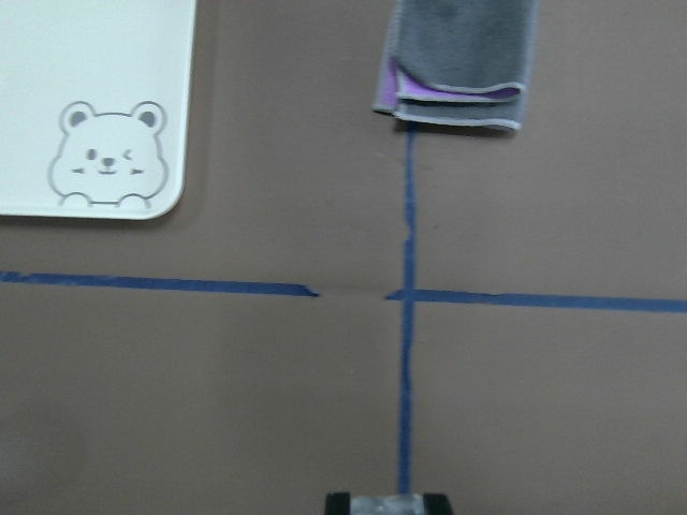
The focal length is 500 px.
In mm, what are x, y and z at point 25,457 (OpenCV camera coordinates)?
(-276, 174, 426)

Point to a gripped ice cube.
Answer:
(388, 504)

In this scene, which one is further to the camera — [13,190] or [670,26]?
[13,190]

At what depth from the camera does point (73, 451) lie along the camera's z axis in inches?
16.63

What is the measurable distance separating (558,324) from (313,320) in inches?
7.71

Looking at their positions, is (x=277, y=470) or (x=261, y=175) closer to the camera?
(x=277, y=470)

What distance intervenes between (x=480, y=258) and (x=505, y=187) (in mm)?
62

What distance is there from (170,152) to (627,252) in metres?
0.393

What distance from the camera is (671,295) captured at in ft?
1.267

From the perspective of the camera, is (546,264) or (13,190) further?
(13,190)

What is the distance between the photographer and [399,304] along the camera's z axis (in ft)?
1.337

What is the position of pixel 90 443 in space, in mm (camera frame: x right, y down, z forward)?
(-216, 160, 421)

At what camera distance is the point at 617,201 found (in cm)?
39.8

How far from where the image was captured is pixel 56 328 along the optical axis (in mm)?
437

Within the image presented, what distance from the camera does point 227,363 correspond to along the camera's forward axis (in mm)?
417

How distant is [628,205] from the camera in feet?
1.303

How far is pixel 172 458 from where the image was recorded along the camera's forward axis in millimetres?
413

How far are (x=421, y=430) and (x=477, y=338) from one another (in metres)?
0.086
